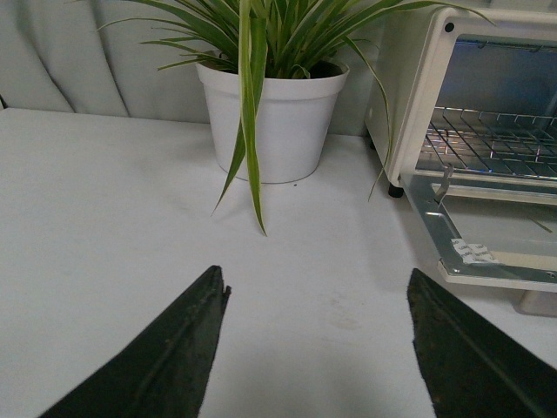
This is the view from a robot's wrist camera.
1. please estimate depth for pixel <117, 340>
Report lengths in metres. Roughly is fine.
about 0.24 metres
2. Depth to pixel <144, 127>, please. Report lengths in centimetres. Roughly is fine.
about 55 centimetres
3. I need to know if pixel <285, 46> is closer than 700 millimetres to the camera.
yes
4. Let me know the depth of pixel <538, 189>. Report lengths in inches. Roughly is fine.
about 14 inches
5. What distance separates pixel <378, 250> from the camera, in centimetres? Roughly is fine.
about 34 centimetres
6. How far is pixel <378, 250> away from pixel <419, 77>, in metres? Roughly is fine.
about 0.16 metres
